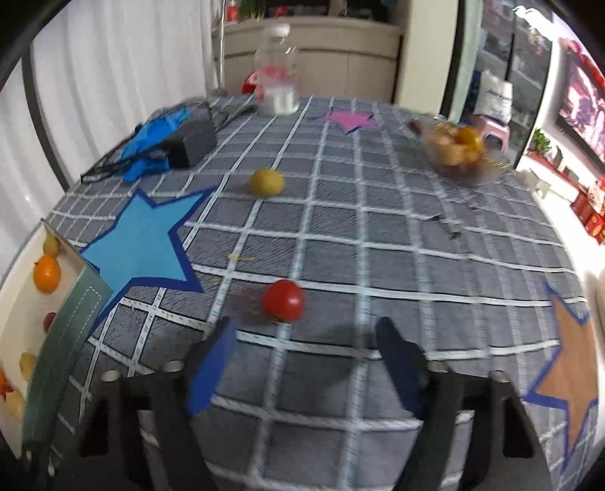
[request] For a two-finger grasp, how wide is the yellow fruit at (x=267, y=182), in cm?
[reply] Around 2.9 cm, I'd say.
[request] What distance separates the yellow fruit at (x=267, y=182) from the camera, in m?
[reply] Maybe 0.180 m.
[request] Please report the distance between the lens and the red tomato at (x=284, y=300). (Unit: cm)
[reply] It's 11.7 cm away.
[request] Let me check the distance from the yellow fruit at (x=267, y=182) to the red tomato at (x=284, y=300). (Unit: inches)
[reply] Approximately 4.2 in.
